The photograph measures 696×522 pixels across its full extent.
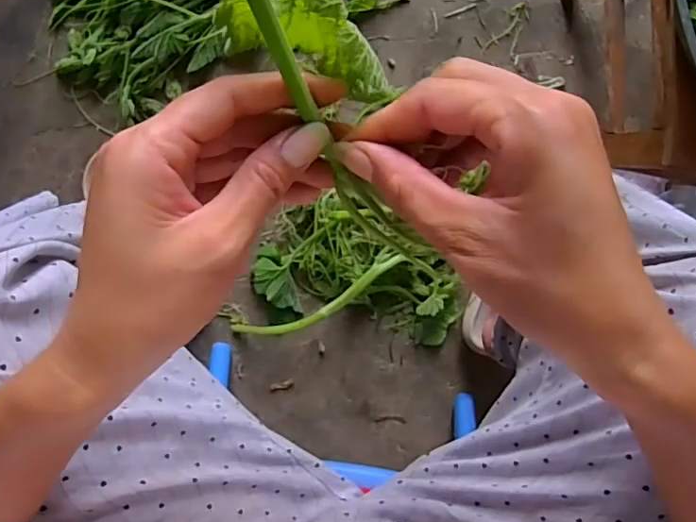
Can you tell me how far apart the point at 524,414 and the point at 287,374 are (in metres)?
0.420

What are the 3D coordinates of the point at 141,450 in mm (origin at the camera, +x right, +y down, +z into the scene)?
(-137, 130, 362)

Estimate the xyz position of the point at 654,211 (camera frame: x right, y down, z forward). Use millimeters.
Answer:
(257, -42, 435)

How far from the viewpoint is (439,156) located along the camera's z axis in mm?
231

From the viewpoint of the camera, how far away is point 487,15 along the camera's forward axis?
0.710 metres

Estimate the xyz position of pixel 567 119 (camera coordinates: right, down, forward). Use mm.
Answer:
(70, -44, 170)

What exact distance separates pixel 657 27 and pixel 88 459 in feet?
1.965

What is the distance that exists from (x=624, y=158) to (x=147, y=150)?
1.745 ft

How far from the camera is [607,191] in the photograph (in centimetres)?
17.2

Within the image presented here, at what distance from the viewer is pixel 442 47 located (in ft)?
2.338

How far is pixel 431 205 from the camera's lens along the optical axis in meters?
0.195

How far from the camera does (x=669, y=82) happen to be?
46.5 centimetres

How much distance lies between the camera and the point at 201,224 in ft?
0.627

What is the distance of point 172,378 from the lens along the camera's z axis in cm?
43.0

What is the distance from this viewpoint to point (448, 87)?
187 mm
